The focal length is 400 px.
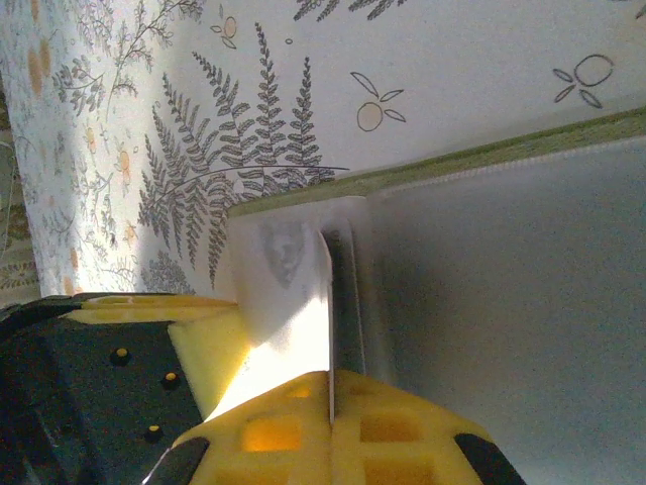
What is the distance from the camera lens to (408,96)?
9.9cm

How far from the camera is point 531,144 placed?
82 millimetres

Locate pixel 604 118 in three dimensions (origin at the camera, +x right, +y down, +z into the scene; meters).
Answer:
(0.052, -0.023, 0.072)

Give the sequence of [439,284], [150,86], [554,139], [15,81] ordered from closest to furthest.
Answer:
[554,139] < [439,284] < [150,86] < [15,81]

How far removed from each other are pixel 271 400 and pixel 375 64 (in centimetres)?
8.6

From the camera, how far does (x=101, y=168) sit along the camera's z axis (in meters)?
0.261

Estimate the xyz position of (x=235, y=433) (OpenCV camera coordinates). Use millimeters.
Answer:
(-15, 32, 65)

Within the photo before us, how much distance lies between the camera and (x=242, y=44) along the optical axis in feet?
0.460

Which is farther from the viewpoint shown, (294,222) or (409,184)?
(294,222)

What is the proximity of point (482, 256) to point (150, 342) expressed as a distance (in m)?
0.103

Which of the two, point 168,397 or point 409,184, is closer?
point 409,184

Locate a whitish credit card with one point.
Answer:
(291, 288)

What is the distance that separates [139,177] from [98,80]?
2.92 inches

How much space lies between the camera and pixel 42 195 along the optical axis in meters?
0.390

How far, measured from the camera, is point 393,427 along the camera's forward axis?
72 mm

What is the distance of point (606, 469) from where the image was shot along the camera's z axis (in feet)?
0.266

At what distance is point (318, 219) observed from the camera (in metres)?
0.125

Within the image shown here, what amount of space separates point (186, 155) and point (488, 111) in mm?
138
